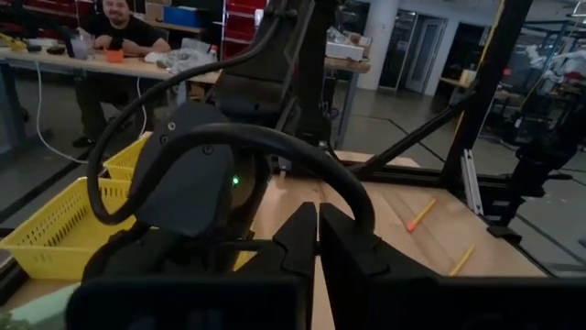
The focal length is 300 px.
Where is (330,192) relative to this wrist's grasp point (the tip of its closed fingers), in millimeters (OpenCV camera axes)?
(63, 34, 511)

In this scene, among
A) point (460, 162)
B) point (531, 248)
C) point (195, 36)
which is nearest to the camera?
point (460, 162)

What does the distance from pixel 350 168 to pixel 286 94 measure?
45.9 centimetres

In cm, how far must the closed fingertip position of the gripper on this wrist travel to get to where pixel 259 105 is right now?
16.8

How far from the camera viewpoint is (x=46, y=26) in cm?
217.2

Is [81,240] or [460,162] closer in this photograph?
[81,240]

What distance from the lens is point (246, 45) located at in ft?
11.319

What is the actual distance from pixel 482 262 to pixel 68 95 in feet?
14.172

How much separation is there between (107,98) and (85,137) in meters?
0.420

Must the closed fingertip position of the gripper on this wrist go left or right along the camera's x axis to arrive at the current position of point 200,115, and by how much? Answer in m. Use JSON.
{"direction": "left", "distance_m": 0.067}

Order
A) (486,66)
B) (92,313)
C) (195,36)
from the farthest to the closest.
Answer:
(195,36), (486,66), (92,313)

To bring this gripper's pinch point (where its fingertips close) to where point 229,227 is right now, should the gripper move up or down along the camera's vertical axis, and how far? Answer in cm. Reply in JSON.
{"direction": "down", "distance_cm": 2.7}

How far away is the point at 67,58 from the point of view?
5.880 ft

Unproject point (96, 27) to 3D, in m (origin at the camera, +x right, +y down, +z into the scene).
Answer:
(-1.389, -0.984, 2.053)

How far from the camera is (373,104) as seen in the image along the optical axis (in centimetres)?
492.2

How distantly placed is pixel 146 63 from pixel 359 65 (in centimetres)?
154.3

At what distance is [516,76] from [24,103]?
252.86 inches

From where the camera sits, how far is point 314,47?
0.475 m

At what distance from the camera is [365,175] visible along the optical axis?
69.2cm

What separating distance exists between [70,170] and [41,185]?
24.7 centimetres

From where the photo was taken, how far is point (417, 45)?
5035 millimetres

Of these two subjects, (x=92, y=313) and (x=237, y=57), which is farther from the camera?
(x=237, y=57)

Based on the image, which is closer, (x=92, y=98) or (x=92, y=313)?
(x=92, y=313)

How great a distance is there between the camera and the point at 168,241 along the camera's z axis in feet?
0.639

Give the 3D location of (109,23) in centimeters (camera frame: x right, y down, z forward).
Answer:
(-130.5, -101.4, 206.3)

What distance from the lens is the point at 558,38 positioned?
427.5 centimetres

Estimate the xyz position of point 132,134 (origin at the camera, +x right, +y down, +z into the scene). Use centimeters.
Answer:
(-145.2, -29.7, 263.1)
